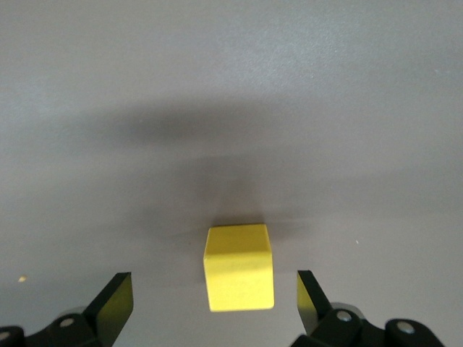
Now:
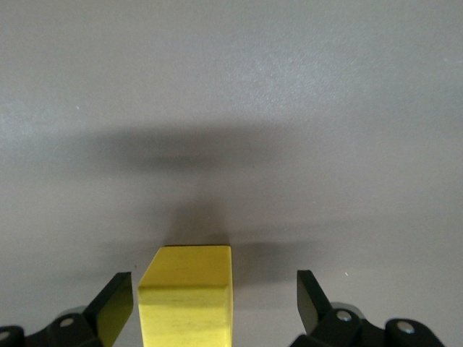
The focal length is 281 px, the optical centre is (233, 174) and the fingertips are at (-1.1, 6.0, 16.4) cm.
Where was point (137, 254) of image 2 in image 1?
[190, 234]
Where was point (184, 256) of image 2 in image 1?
[231, 234]
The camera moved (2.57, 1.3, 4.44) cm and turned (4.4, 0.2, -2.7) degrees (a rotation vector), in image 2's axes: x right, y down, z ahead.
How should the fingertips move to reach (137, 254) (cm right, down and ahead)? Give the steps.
Match in image 1: (190, 234)
Lens distortion: small
Without the rotation = (190, 234) rotated by (-4.4, -0.2, 2.7) degrees = (185, 255)
Shift in x = 185 − 137 = 48 px
Pixels from centre = 185 − 233 = -48 px
Depth = (focal length × move right − pixels from centre × move ahead) ÷ shift = (281 × 2.57 − (-48) × 4.44) ÷ 48 = (722.17 − (-213.12)) ÷ 48 = 935.29 ÷ 48 = 19.5 cm
Right of the camera = (x − centre x) × depth ÷ focal length = (137 − 233) × 19.5 ÷ 281 = -6.7 cm
Down from the camera = (y − centre y) × depth ÷ focal length = (254 − 174) × 19.5 ÷ 281 = 5.6 cm
From the fingertips = (right, down, depth) − fingertips = (-6.7, 5.6, 19.5) − (-1.1, 6.0, 16.4) = (-5.6, -0.4, 3.1) cm
Would the fingertips close on that exact spot? no
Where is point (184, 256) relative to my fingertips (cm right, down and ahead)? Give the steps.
Match in image 1: (231, 234)
Lens distortion: small
Without the rotation = (231, 234) rotated by (-4.4, -0.2, 2.7) degrees = (227, 257)
Shift in x = 227 − 184 = 43 px
Pixels from centre = 227 − 233 = -6 px
Depth = (focal length × move right − pixels from centre × move ahead) ÷ shift = (281 × 2.57 − (-6) × 4.44) ÷ 43 = (722.17 − (-26.64)) ÷ 43 = 748.81 ÷ 43 = 17.4 cm
Right of the camera = (x − centre x) × depth ÷ focal length = (184 − 233) × 17.4 ÷ 281 = -3.0 cm
Down from the camera = (y − centre y) × depth ÷ focal length = (256 − 174) × 17.4 ÷ 281 = 5.1 cm
From the fingertips = (right, down, depth) − fingertips = (-3.0, 5.1, 17.4) − (-1.1, 6.0, 16.4) = (-1.9, -0.9, 1.0) cm
Would the fingertips close on that exact spot? maybe
